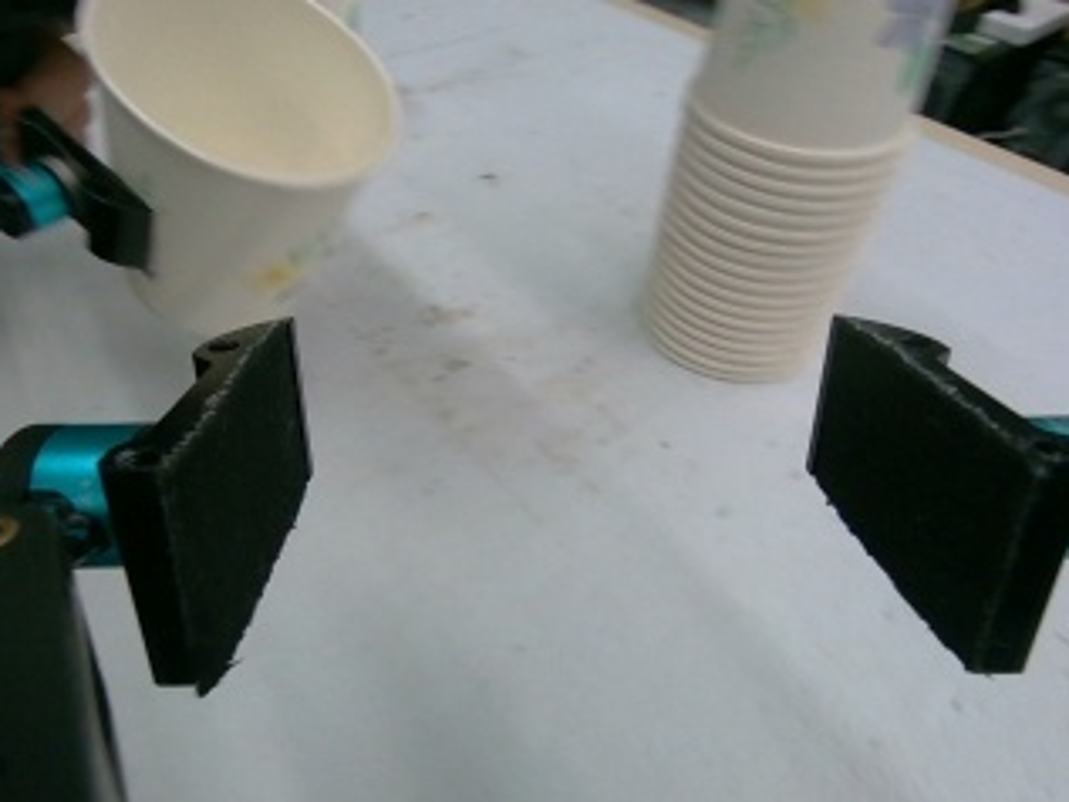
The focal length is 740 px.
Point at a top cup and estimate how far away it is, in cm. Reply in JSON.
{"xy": [817, 69], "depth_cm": 19.9}
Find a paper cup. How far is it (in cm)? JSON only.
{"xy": [251, 99], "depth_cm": 21.9}
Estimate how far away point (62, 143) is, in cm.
18.2
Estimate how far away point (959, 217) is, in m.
0.369
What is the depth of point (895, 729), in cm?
18.9
